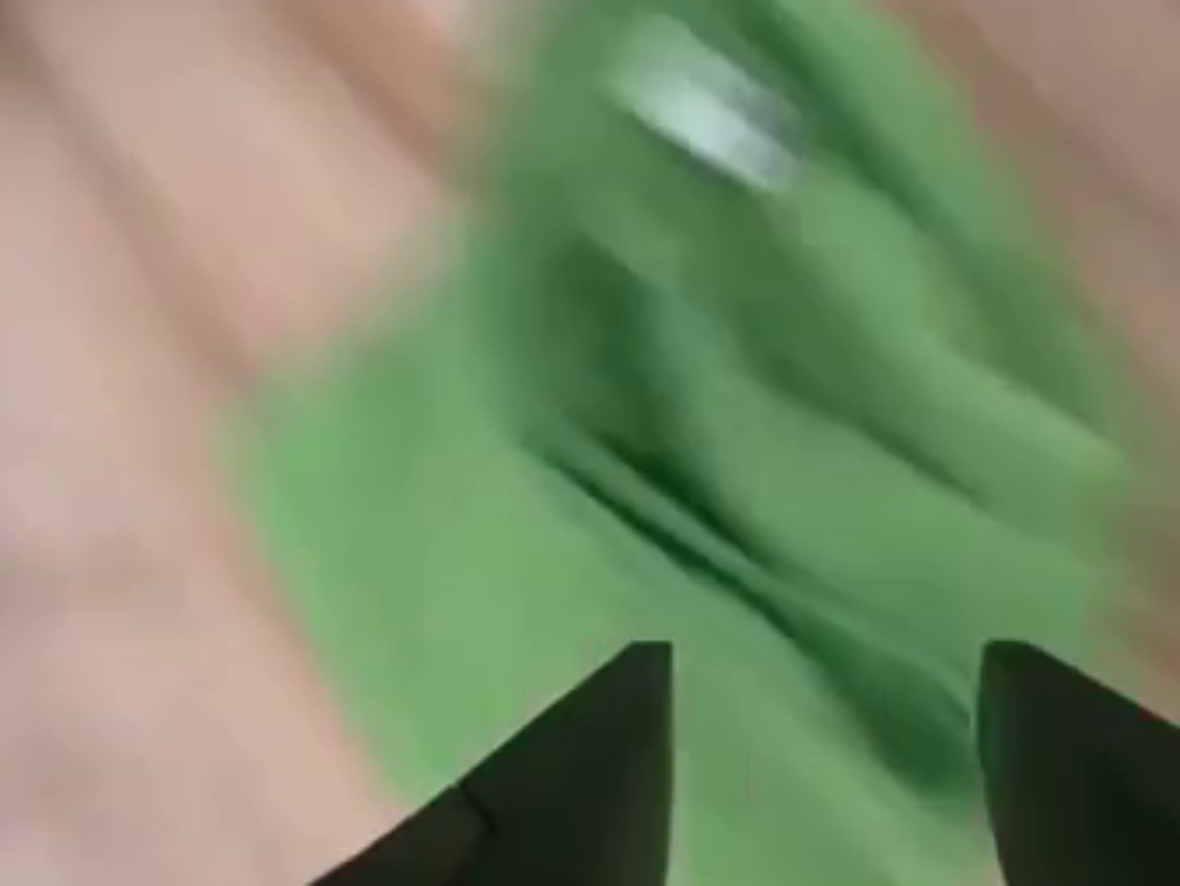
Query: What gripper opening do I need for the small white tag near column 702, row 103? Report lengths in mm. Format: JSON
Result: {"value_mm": 19}
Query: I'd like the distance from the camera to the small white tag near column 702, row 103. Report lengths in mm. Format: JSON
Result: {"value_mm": 233}
